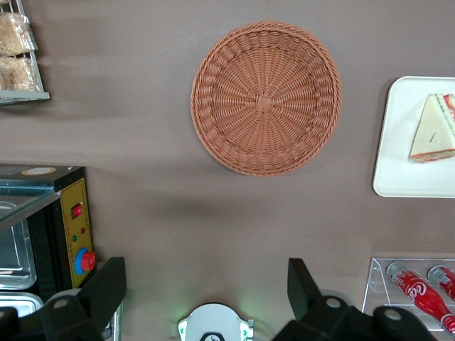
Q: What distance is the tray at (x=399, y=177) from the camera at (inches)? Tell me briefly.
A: Close to 24.9 inches.
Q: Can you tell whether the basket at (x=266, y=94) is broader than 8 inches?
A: yes
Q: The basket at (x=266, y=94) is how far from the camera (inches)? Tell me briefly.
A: Roughly 22.4 inches from the viewpoint.
